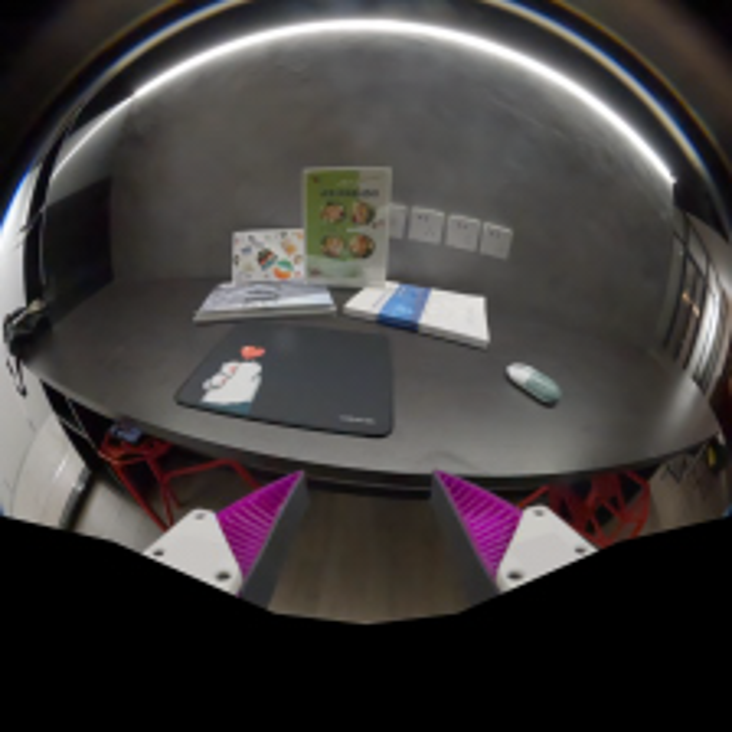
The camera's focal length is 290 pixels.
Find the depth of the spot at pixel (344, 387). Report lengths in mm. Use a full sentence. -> The distance between the lens and the spot at pixel (344, 387) is 383 mm.
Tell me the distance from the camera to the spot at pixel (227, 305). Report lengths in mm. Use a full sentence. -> The camera depth at the spot at pixel (227, 305) is 561 mm.
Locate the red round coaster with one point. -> No red round coaster in view, so I can't say.
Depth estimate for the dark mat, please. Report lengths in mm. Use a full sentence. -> The distance between the lens and the dark mat is 379 mm.
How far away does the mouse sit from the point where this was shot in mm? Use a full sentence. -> Looking through the camera, the mouse is about 413 mm away.
